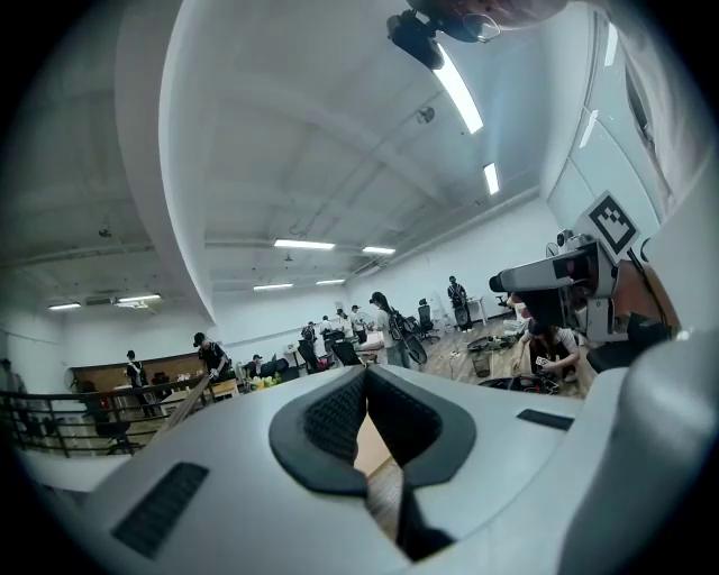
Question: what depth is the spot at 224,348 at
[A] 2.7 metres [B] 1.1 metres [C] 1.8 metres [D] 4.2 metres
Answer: [D]

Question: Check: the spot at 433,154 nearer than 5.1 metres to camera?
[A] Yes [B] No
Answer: [A]

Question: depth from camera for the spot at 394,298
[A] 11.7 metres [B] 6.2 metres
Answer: [B]

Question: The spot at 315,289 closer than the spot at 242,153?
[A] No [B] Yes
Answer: [A]

